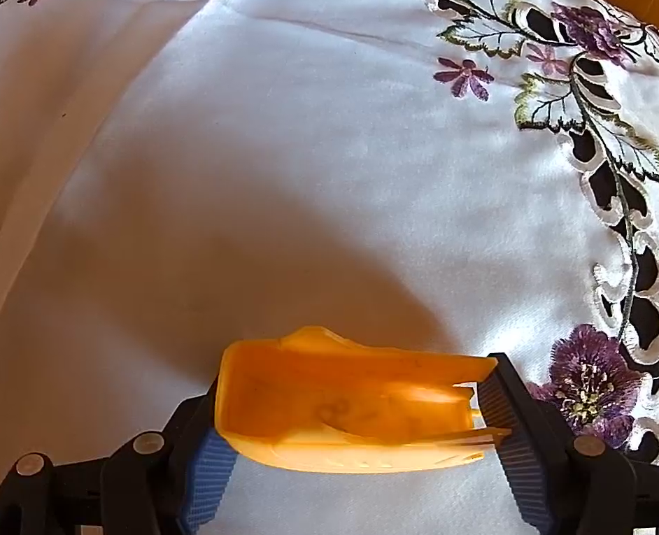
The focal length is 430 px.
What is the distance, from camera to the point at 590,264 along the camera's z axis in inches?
5.84

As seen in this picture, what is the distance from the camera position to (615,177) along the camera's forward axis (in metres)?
0.167

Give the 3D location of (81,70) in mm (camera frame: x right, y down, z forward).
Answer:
(-119, -89, 162)

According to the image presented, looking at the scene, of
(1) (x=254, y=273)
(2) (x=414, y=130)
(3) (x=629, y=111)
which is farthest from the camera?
(3) (x=629, y=111)

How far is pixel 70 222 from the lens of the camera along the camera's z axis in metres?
0.135

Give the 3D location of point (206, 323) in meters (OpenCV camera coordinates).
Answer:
(-0.038, 0.017, 0.129)

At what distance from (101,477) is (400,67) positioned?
0.616 feet

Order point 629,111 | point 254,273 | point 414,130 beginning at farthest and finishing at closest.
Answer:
point 629,111, point 414,130, point 254,273

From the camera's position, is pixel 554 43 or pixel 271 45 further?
pixel 554 43

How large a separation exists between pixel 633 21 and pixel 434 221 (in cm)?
27.6

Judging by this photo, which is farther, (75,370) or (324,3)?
(324,3)

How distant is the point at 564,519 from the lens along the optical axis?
59mm

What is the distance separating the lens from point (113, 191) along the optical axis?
142 millimetres

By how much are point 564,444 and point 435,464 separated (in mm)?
35

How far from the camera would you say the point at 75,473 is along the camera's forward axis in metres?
0.072

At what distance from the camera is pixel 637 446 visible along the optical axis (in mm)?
119

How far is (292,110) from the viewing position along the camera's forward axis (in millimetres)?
163

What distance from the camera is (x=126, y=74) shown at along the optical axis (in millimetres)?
162

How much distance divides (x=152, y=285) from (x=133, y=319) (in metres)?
0.013

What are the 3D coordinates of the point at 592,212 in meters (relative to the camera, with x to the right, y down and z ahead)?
(0.112, -0.022, 0.158)

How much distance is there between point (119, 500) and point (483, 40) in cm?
23.8

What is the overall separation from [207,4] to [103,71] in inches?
2.54
